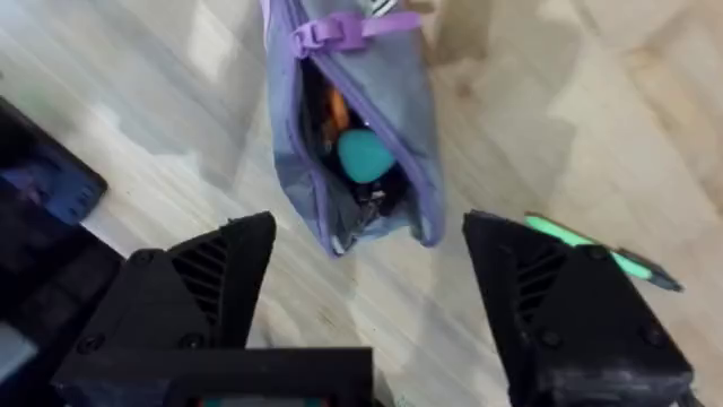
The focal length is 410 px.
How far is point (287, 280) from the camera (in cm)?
41.3
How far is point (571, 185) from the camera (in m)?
0.32
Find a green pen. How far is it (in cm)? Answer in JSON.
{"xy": [634, 263], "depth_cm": 33.9}
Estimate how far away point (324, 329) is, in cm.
44.1
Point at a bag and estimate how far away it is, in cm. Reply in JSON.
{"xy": [345, 63], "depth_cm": 20.5}
